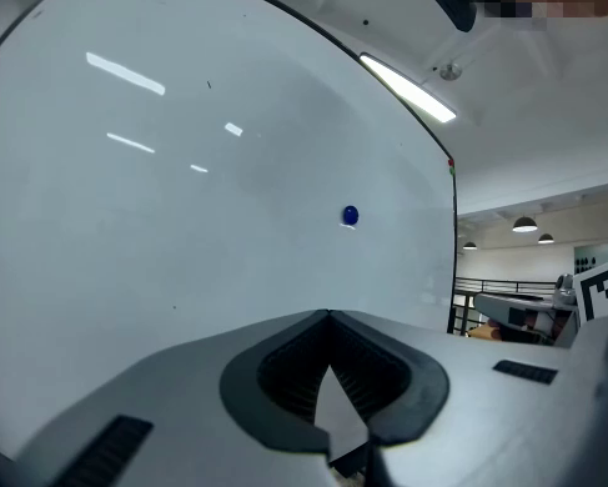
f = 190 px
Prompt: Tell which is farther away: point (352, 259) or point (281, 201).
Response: Point (352, 259).

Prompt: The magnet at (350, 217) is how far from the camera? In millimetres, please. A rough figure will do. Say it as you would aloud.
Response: Two hundred eighty-two millimetres.

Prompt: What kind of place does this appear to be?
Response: It looks like a large indoor room with a high white ceiling and hanging lamps.

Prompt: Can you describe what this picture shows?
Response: A gripper with dark ribbed fingers faces a large glossy white board with a small round blue object on it, with part of a bright room visible to the right.

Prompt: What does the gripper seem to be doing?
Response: Probably reaching toward the whiteboard

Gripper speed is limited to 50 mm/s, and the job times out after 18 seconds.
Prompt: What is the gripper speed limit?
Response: 50 mm/s

